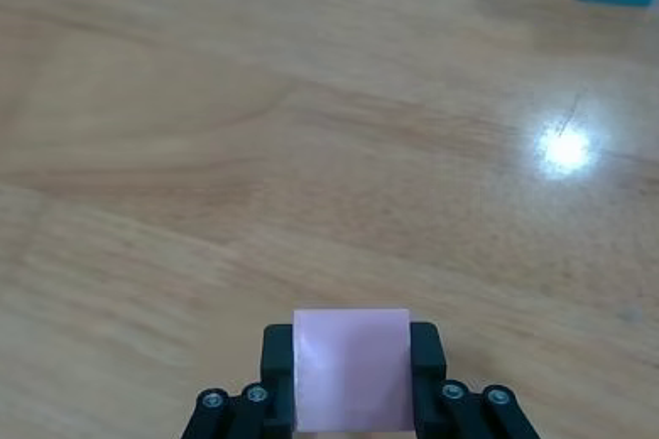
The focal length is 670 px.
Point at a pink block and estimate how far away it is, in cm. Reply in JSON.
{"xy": [354, 352], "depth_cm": 16.5}
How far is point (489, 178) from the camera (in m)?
0.244
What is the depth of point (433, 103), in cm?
26.0
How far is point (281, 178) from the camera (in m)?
0.250
